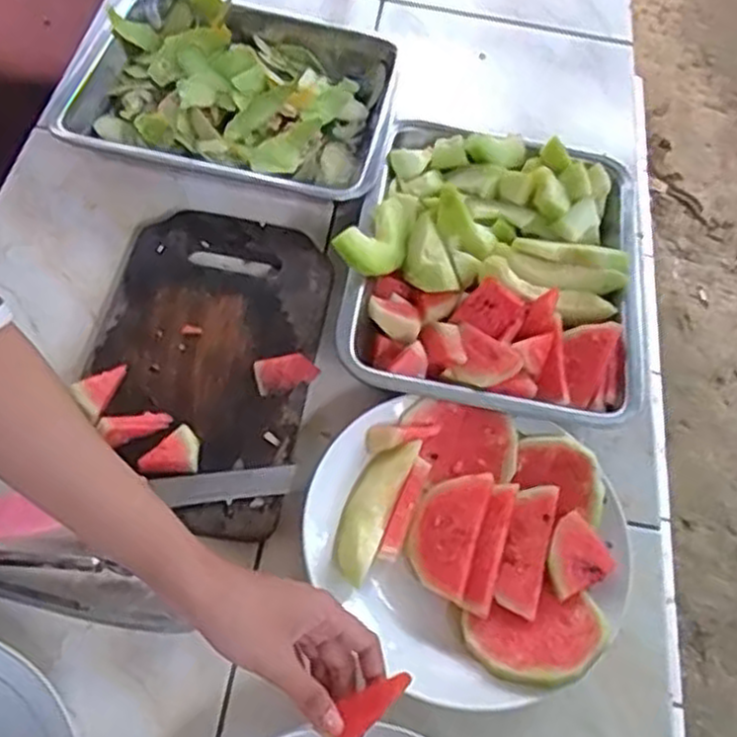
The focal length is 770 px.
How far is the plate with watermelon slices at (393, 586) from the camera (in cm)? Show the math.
Edge pixels: (301, 548), (631, 548)
Actual span ≈ 23.5 cm
Apparent span = 631 − 301 = 330 px
Depth = focal length × actual span ÷ apparent span = 770 × 23.5 ÷ 330 = 54.8 cm
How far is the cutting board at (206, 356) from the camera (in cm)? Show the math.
Edge pixels: (267, 223), (195, 534)
Actual span ≈ 25.3 cm
Apparent span = √((267 − 195)² + (534 − 223)²) = 319 px
Depth = focal length × actual span ÷ apparent span = 770 × 25.3 ÷ 319 = 61.1 cm
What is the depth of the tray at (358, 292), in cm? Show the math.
Edge pixels: (338, 308), (644, 308)
Actual span ≈ 26.4 cm
Apparent span = 644 − 338 = 306 px
Depth = focal length × actual span ÷ apparent span = 770 × 26.4 ÷ 306 = 66.4 cm
